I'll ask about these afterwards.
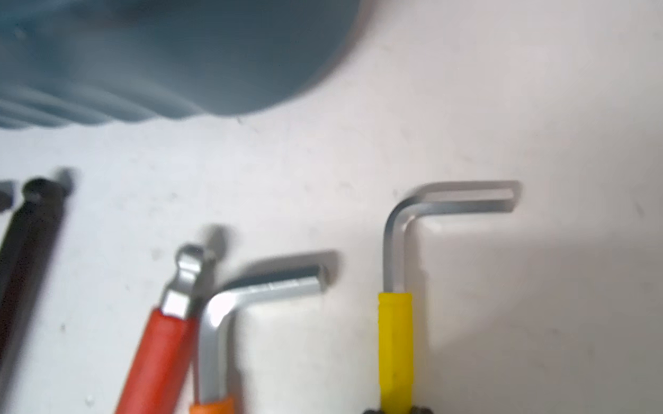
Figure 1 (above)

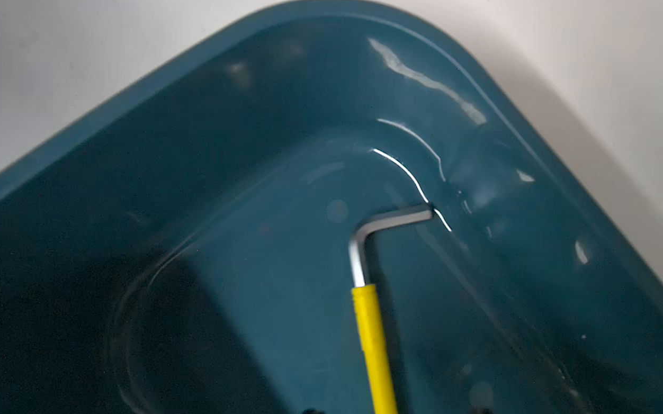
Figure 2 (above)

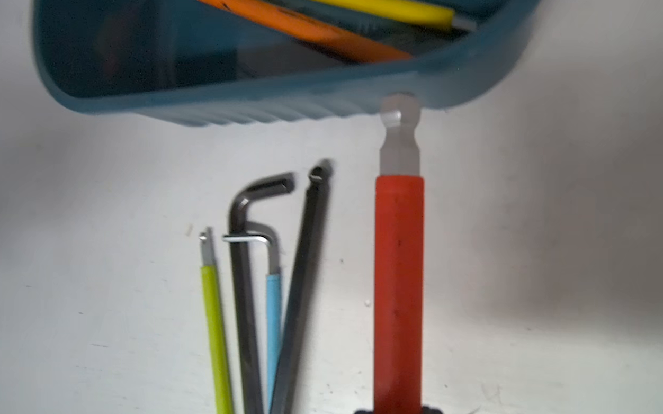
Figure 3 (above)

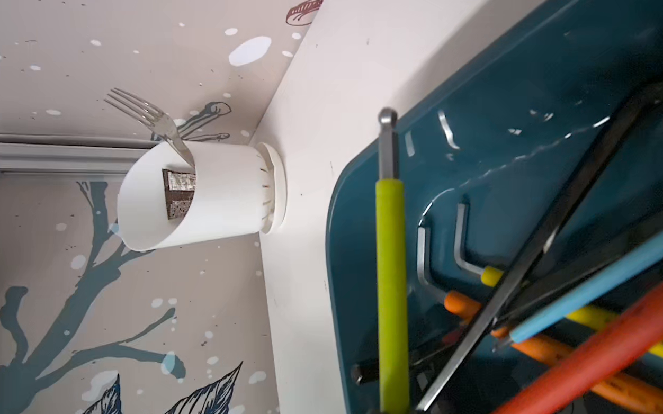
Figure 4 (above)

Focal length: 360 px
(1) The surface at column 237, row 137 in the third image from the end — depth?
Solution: 128 millimetres from the camera.
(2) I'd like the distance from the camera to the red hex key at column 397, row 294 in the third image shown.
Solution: I'd estimate 79 millimetres.
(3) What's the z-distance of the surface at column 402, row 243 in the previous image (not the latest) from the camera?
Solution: Close to 82 millimetres.
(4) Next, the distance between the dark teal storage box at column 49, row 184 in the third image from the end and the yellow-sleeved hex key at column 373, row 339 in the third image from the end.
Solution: Around 104 millimetres.
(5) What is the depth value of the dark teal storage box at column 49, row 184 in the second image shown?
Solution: The depth is 102 millimetres.
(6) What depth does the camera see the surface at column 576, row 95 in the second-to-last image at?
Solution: Approximately 140 millimetres.
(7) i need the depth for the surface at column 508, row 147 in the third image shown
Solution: Somewhere near 152 millimetres.
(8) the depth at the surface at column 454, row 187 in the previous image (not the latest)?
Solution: It's 162 millimetres away.
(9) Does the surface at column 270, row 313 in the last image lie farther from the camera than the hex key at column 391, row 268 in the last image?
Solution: Yes.
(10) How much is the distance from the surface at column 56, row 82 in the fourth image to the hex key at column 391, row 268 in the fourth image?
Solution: It comes to 515 millimetres.
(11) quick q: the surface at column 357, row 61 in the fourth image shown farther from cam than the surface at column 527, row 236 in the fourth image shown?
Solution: Yes.
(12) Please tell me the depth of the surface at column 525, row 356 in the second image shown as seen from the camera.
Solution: Roughly 131 millimetres.
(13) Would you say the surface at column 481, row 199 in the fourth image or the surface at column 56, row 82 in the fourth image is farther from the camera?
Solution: The surface at column 56, row 82 in the fourth image is more distant.
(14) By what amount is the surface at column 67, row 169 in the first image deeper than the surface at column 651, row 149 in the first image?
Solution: It's 59 millimetres farther away.
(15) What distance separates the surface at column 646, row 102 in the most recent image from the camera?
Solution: Depth: 108 millimetres.
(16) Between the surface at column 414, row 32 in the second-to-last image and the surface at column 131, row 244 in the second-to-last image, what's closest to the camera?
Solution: Should be the surface at column 414, row 32 in the second-to-last image.
